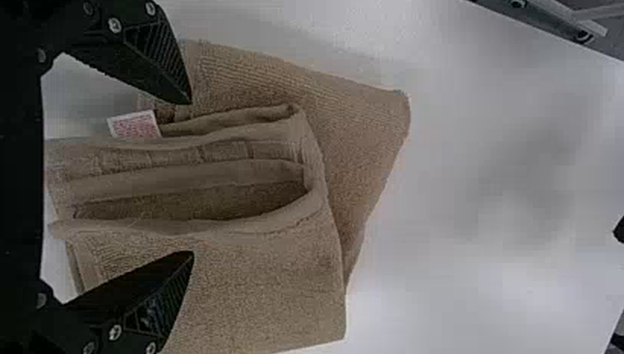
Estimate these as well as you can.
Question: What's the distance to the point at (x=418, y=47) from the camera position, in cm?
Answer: 26.6

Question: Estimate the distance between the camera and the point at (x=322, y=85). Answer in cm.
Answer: 22.4

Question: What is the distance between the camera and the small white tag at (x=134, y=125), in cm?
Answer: 19.8

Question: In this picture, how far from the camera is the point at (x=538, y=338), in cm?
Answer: 44.8

